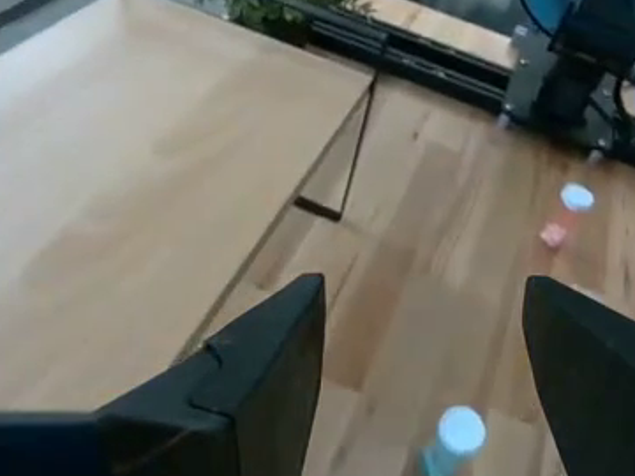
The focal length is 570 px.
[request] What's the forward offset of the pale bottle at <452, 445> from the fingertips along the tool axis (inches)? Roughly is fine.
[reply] 6 inches
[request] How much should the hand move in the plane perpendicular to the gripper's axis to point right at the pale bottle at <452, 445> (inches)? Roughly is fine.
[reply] 1 inch right; 7 inches down
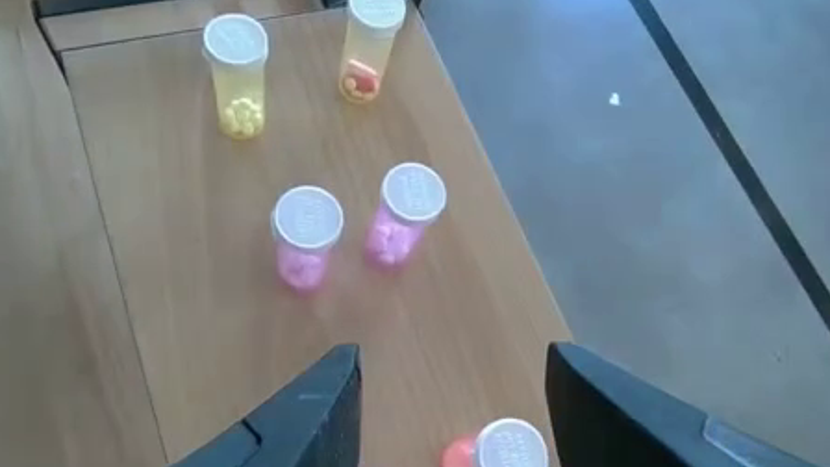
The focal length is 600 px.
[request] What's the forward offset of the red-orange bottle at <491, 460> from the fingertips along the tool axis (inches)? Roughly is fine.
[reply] 3 inches
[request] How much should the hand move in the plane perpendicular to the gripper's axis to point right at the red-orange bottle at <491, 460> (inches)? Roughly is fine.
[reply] 1 inch right; 3 inches down
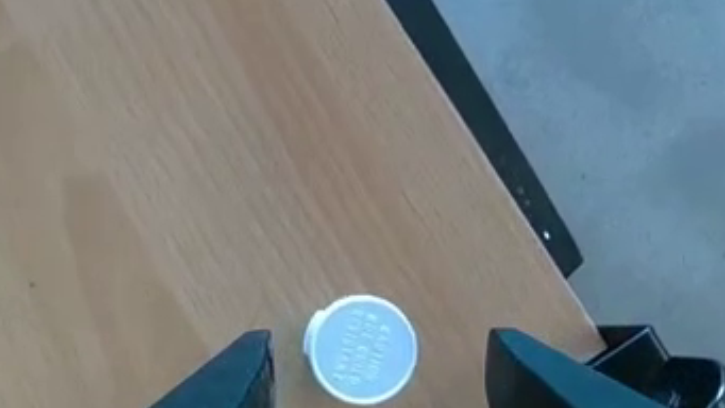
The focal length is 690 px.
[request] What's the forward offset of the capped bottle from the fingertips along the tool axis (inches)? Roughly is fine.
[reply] 2 inches
